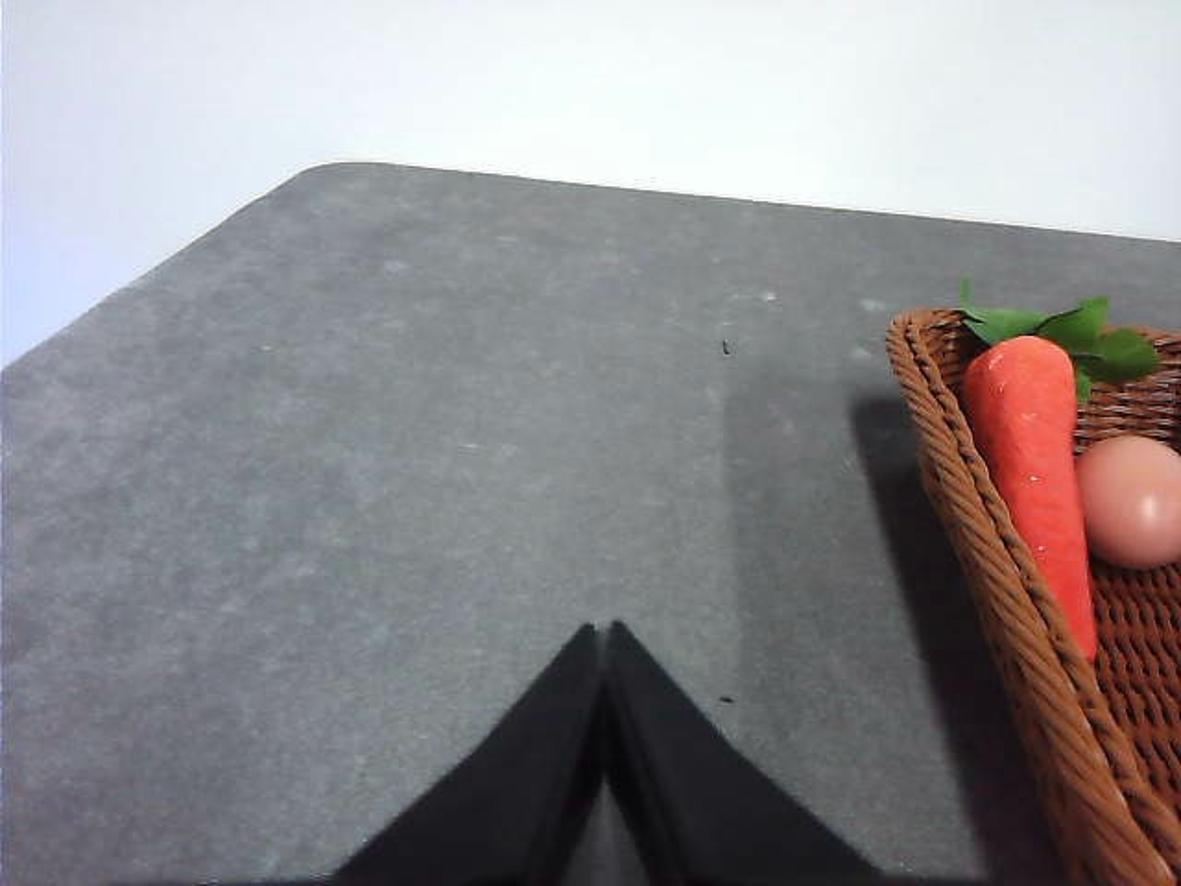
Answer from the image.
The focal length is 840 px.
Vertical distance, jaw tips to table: 12 cm
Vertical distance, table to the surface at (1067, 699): 6 cm
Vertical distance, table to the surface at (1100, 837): 6 cm
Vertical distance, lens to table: 21 cm
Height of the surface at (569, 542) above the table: 0 cm
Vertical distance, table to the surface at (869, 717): 0 cm
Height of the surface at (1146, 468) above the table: 5 cm
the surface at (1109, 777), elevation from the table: 6 cm
